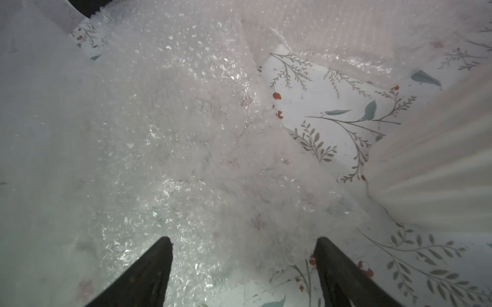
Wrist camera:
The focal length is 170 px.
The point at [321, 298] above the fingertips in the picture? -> no
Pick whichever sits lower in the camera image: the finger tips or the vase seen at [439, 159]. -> the finger tips
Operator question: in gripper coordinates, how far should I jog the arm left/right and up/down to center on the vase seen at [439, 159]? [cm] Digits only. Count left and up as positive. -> -11.5, 3.8
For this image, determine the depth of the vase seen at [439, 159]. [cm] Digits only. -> 10.1
